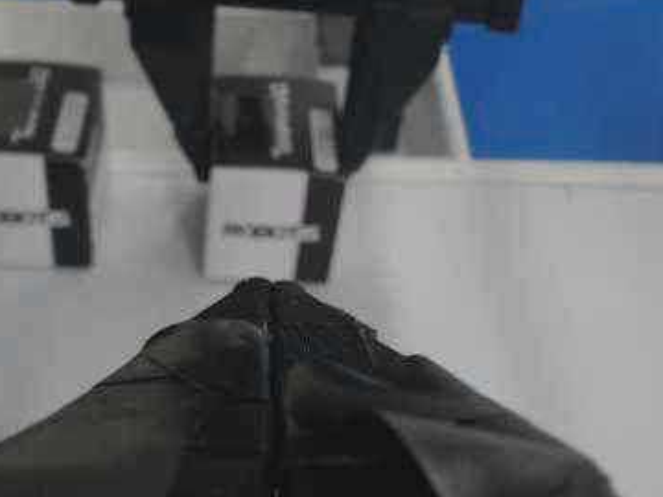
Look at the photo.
Q: depth from camera for the point at (x=533, y=94)
In centimeters, please.
A: Close to 69.2 cm.
Q: depth from camera for the point at (x=220, y=135)
In centimeters, please.
A: Close to 43.0 cm.
Q: depth from camera for the point at (x=601, y=409)
In centimeters, please.
A: Close to 42.5 cm.
Q: depth from camera for the point at (x=124, y=240)
In centimeters, please.
A: Close to 46.8 cm.
